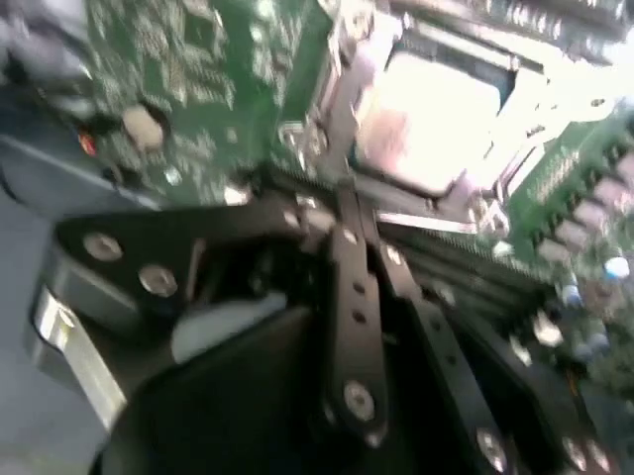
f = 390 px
distance between the cpu at (436,119) and the metal-framed socket at (342,94) (metres) ... 0.035
additional distance the cpu at (436,119) beyond point (311,317) (metres) ... 0.048
direct distance point (119,227)–point (311,317) (metres) ... 0.045
